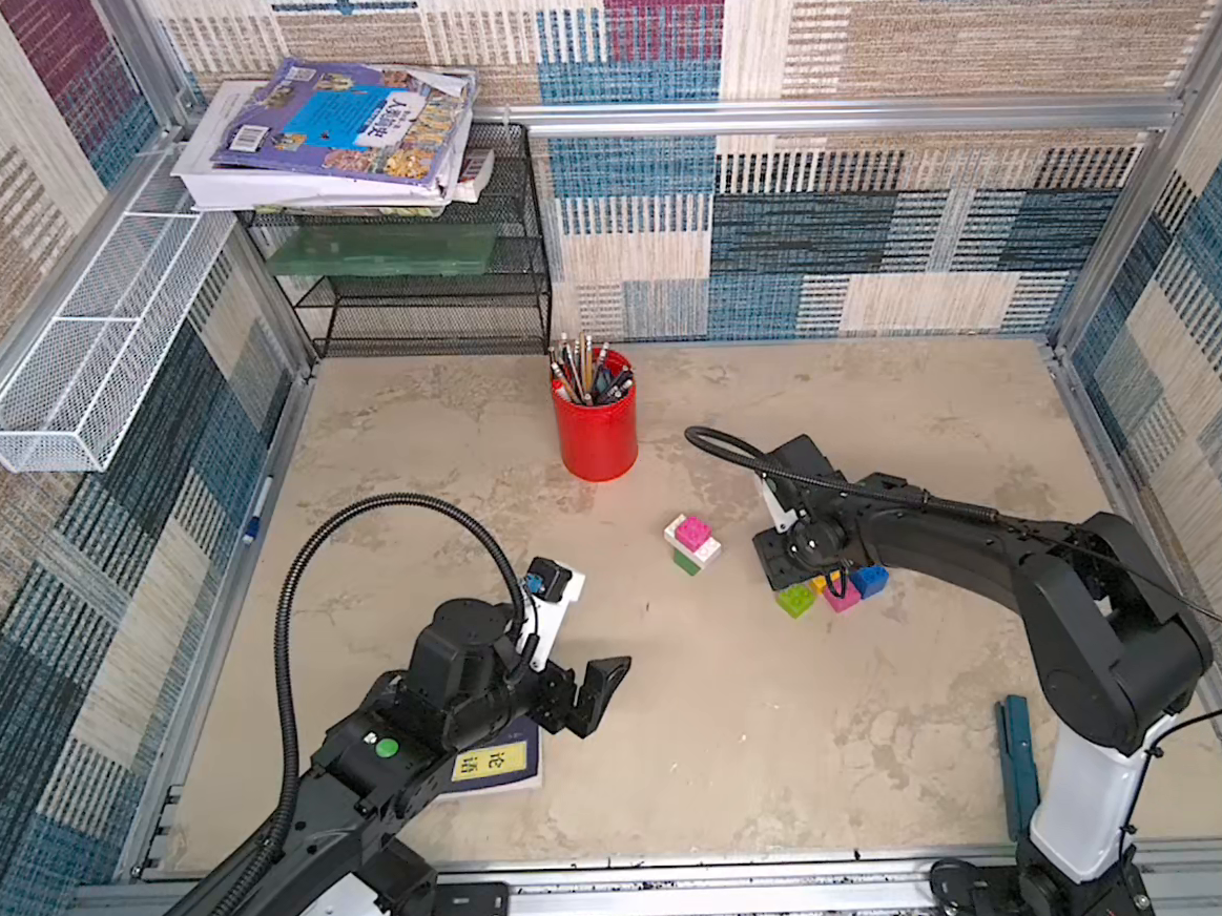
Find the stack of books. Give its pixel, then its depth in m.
(316, 136), 0.813 m
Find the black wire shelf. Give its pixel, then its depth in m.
(474, 209), 0.857 m
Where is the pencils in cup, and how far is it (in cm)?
(580, 371), 102.2 cm
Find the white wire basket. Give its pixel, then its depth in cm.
(74, 398), 72.0 cm
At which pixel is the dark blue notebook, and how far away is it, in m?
(509, 757), 0.831 m
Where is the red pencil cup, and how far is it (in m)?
(597, 443), 1.039 m
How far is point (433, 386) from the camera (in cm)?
119.1
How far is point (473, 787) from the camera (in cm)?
82.9
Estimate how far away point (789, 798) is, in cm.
82.5
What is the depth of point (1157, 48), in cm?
92.3
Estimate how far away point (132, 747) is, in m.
0.863
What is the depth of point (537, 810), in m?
0.818
